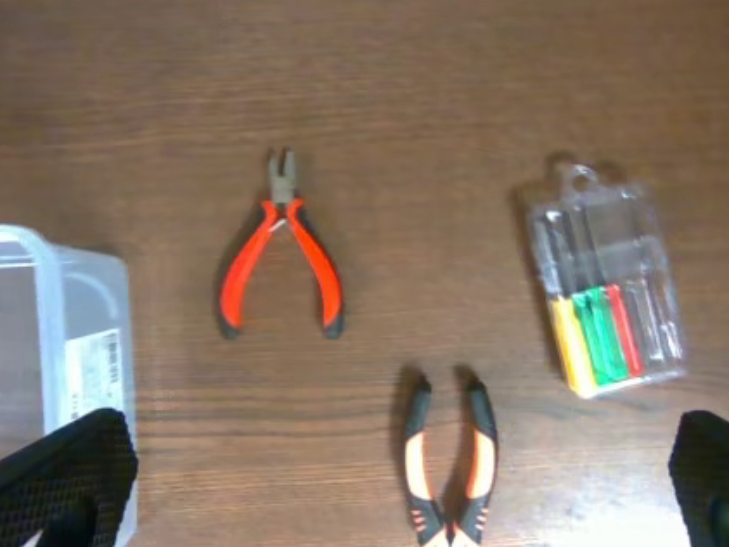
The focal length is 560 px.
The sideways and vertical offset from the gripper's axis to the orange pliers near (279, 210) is 7.3 centimetres to the left and 5.4 centimetres down.
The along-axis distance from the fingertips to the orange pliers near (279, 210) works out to 23.5 centimetres.
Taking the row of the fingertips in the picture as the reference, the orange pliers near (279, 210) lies above it.
